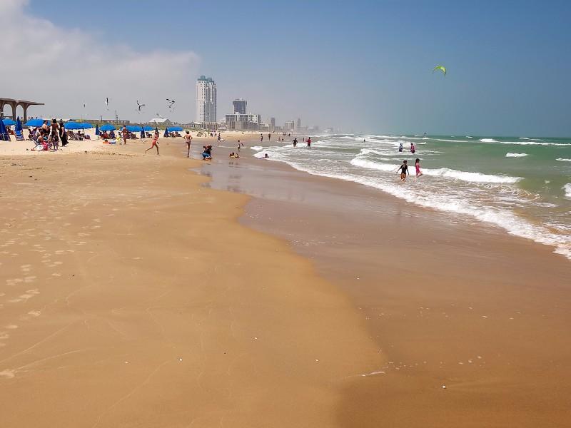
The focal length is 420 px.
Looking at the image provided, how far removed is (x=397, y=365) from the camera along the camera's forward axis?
3.67 metres

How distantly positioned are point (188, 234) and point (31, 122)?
4496 centimetres

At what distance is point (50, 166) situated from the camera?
18.0 m

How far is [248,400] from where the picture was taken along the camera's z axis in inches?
120

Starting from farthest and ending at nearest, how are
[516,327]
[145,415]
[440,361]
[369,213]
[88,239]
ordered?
[369,213] > [88,239] > [516,327] > [440,361] > [145,415]

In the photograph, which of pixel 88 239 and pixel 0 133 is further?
pixel 0 133

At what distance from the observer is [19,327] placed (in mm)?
3865

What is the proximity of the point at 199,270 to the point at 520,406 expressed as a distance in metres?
4.07

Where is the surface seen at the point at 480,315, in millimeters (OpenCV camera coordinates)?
(2187, 1139, 4734)

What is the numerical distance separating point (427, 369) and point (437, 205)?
33.3 feet

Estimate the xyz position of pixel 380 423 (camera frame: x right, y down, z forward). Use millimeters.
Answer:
(650, 1440, 2906)

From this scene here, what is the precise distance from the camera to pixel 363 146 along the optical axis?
63.4 meters

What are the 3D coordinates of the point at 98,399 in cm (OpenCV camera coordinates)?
(-132, 130, 297)

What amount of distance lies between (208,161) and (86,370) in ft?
82.1

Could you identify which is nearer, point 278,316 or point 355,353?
point 355,353

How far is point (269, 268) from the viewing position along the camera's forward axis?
6.20 metres

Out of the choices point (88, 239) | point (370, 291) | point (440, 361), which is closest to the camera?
point (440, 361)

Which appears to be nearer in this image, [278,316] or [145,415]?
[145,415]

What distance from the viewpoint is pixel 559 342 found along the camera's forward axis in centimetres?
413

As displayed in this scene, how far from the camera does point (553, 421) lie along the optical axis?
2922 mm

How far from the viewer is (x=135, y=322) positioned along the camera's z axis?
13.6 feet

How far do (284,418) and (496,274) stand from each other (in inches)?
185

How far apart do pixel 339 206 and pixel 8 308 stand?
9.25m
